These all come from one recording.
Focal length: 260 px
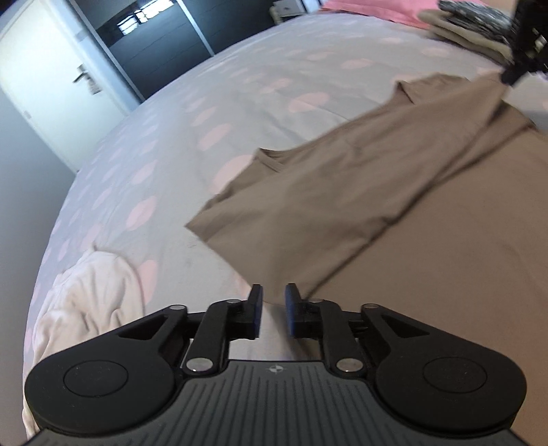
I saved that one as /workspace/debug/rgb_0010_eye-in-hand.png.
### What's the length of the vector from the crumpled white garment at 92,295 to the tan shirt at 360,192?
0.382 m

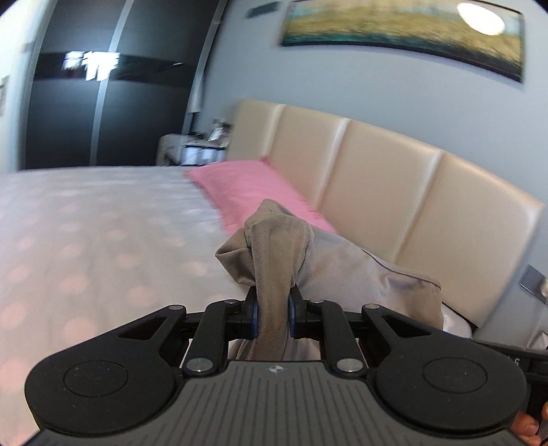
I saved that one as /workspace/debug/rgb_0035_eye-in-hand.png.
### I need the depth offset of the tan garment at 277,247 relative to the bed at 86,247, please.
-0.441 m

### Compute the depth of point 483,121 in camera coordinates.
0.688 m

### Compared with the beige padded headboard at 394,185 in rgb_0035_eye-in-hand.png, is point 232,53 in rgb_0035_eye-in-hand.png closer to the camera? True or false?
False

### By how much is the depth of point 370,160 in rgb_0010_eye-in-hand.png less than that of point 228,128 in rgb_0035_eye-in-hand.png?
1.683 m

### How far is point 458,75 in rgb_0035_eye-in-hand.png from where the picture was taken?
0.712 m

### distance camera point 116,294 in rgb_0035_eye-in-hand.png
0.496 m

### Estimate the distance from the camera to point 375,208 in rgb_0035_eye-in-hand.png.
1.051 m

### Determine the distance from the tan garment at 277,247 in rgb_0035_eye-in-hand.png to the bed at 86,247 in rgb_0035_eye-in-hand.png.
0.710 m

